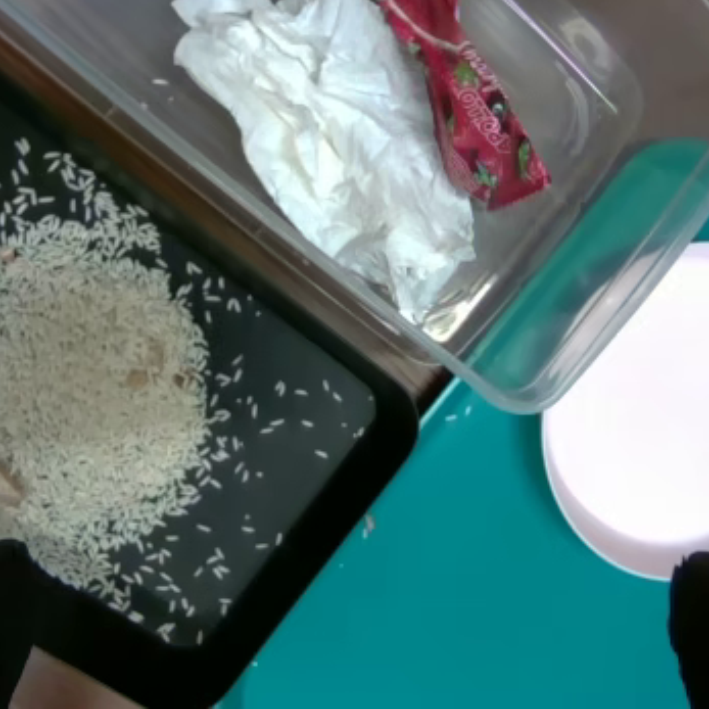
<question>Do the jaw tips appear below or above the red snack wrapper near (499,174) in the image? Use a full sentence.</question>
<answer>The jaw tips appear below the red snack wrapper near (499,174) in the image.</answer>
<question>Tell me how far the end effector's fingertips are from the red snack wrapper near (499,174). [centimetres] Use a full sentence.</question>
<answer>Right now, the red snack wrapper near (499,174) is 22.9 centimetres from the gripper tips.</answer>
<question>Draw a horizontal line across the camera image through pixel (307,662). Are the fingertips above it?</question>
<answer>Yes.</answer>
